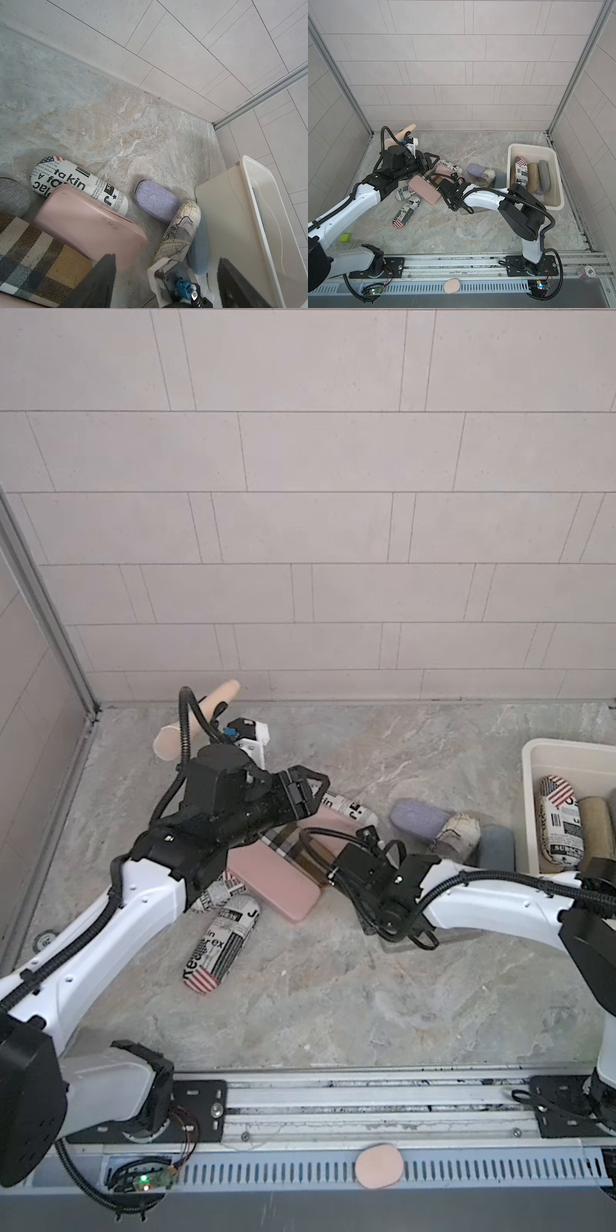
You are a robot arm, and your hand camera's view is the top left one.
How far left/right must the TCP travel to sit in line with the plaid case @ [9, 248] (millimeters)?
Left: 166 mm
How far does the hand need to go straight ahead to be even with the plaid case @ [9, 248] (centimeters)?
Approximately 5.9 cm
